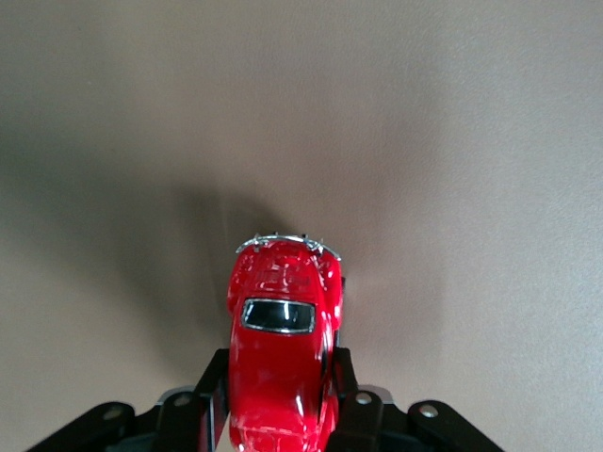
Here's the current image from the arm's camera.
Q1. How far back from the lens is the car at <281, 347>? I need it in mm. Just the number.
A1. 124

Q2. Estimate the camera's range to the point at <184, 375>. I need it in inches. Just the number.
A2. 7.2

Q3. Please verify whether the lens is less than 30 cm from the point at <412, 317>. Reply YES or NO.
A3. YES

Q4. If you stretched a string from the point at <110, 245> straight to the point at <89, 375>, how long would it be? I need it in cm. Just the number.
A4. 8.1

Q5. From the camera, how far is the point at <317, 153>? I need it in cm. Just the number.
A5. 13.8

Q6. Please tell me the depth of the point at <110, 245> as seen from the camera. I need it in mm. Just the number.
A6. 169

